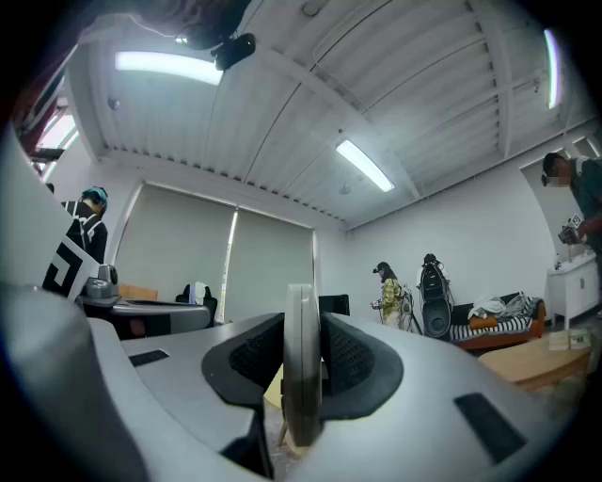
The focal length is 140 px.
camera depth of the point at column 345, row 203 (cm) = 338.2
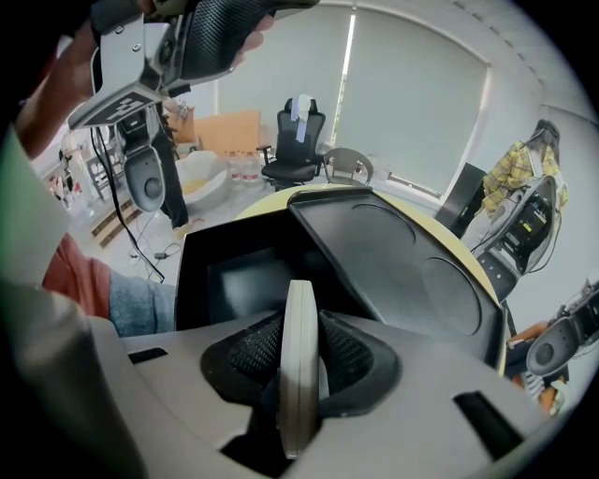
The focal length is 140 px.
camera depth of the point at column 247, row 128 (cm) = 165.6
